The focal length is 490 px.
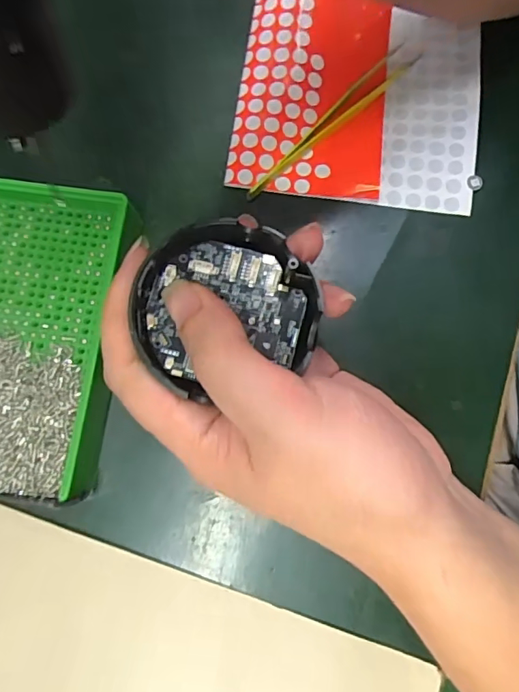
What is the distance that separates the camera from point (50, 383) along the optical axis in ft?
0.706

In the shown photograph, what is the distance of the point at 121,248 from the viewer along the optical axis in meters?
0.233

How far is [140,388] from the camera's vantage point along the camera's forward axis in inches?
7.20

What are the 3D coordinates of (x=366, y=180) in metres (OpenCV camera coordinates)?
(0.057, -0.089, 0.263)

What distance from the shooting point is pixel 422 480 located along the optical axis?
0.164m

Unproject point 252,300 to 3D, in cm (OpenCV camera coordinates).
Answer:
(-0.3, -1.8, 19.6)

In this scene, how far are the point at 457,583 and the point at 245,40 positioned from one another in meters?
0.275

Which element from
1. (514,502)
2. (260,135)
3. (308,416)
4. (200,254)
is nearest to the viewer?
(308,416)

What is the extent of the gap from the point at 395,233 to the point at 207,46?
0.143 meters

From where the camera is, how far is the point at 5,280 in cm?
23.0

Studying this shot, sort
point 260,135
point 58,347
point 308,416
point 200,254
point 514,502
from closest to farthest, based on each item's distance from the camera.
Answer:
point 308,416 → point 200,254 → point 58,347 → point 260,135 → point 514,502

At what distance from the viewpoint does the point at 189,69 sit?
0.869ft

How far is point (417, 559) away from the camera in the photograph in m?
0.164

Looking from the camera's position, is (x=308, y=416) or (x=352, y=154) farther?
(x=352, y=154)

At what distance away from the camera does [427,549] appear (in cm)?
16.2

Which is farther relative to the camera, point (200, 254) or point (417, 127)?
point (417, 127)

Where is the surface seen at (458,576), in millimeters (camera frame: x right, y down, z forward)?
(64, 75, 162)

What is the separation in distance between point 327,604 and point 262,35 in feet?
0.936

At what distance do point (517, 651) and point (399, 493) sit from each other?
2.65 inches

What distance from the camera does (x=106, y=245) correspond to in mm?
234

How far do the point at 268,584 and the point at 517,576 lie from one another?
0.102m

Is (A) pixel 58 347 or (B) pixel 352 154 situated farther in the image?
(B) pixel 352 154

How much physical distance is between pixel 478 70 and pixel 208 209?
164 mm
